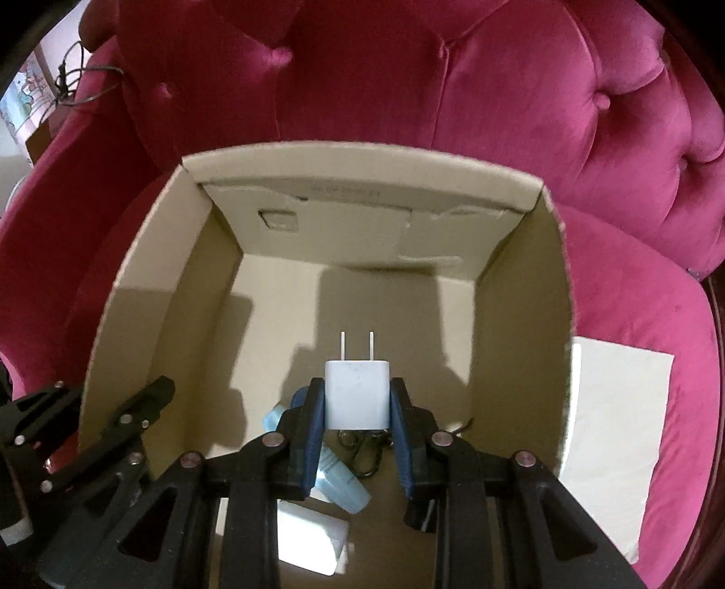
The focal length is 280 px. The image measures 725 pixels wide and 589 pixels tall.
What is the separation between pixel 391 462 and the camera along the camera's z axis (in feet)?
0.564

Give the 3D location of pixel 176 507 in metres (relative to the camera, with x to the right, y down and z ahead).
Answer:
(-0.042, 0.046, 0.043)

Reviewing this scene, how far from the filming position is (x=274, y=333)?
0.689 feet

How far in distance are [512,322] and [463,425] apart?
8.4cm

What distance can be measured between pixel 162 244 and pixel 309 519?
194 mm

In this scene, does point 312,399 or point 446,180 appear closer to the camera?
point 312,399

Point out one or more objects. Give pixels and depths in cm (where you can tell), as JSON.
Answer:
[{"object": "white card", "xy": [313, 539], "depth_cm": 13.3}, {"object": "box", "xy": [363, 168], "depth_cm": 12.9}, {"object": "white sheet", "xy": [612, 453]}, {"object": "white charger plug", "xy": [358, 399], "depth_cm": 11.3}]

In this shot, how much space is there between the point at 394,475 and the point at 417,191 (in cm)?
17.9

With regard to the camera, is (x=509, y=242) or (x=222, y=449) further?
(x=222, y=449)

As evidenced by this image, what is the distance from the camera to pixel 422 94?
20.8 centimetres

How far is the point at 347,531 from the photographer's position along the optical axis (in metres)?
0.140

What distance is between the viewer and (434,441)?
7.5 cm

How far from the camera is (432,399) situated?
0.610 ft

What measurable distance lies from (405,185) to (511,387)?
0.120 m

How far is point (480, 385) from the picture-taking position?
0.573 ft

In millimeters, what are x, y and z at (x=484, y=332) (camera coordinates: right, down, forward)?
(91, 13, 185)

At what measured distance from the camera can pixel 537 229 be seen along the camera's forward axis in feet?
0.376

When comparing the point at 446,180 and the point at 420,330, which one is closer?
the point at 446,180
